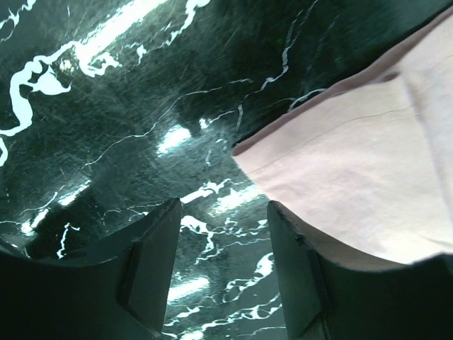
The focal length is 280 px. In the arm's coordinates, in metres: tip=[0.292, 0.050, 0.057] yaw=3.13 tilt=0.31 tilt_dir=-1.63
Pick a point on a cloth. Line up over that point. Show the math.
Cloth: at (357, 159)
Spot straight below the gripper: (224, 162)
Offset right in the picture ≈ 0.090 m
Offset up in the picture ≈ 0.006 m
Picture right, in the arm's axes = (cos(yaw), sin(yaw)) = (cos(3.13), sin(3.13)) = (-1.000, 0.012)
Picture up, in the arm's axes = (-sin(yaw), cos(yaw)) = (-0.012, -1.000)
Move = offset right * picture right + offset up * picture up = 0.090 * (-1.000, 0.012) + 0.006 * (-0.012, -1.000) = (-0.090, -0.005) m
Target = tip + move = (0.292, 0.050) + (-0.090, -0.005) = (0.202, 0.045) m
Length of the move = sqrt((-0.090)^2 + (-0.005)^2) = 0.090 m
Lined up before the move (within 0.02 m)? 0.090 >= 0.02, so no
